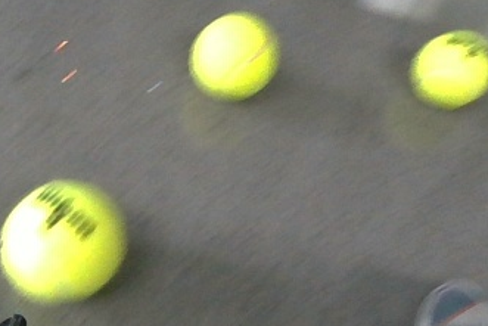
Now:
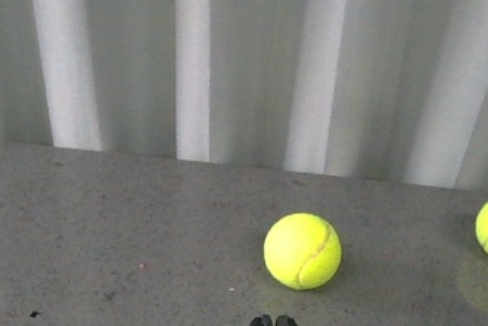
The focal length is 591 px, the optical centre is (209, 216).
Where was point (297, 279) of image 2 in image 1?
[223, 87]
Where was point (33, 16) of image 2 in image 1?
out of view
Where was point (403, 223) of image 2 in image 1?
[345, 46]
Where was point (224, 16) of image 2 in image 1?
out of view
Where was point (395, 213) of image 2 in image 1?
[340, 34]
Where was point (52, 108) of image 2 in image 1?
out of view
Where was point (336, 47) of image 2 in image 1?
out of view
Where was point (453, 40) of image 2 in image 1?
out of view
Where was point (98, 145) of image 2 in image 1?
out of view
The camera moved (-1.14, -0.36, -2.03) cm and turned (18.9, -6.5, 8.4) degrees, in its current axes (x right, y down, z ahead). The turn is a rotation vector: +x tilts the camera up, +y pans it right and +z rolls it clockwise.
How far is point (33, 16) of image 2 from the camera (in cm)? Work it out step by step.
Match in image 1: out of view, so can't triangulate
Depth: about 66.3 cm
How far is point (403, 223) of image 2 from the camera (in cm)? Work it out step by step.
Match in image 1: (345, 46)
Lens distortion: small
With the camera's turn undone = (345, 46) rotated by (-18.9, 6.5, -8.4) degrees = (398, 220)
Shift in x = 398 - 403 = -5 px, too small to triangulate
Depth: about 62.6 cm
